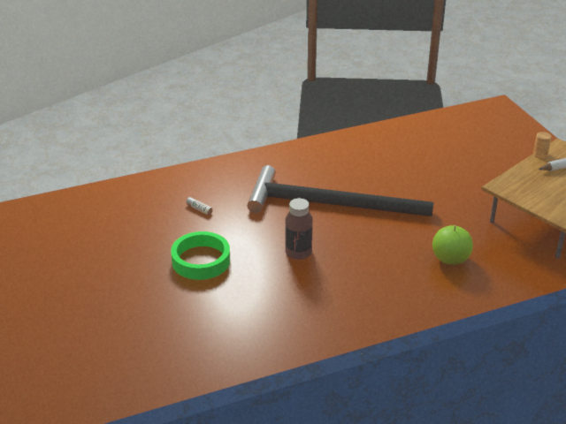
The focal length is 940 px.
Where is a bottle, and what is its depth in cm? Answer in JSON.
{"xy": [299, 230], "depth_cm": 147.1}
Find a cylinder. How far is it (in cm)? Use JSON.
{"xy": [542, 145], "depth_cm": 159.0}
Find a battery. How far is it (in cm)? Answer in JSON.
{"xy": [199, 206], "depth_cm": 160.4}
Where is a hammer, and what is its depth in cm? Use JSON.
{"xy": [331, 197], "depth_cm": 161.1}
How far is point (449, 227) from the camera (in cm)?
148.1
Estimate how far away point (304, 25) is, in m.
4.402
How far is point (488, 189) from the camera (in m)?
1.533
